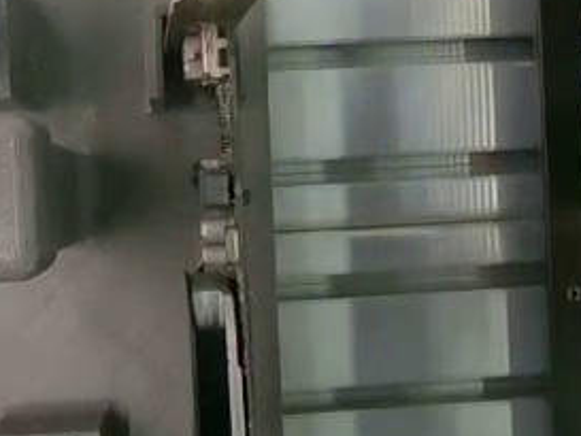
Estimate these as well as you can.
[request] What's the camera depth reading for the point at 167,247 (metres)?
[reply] 0.281
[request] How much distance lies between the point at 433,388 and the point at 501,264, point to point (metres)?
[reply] 0.049
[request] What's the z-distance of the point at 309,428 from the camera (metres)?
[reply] 0.295
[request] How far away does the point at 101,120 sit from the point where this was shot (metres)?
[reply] 0.277
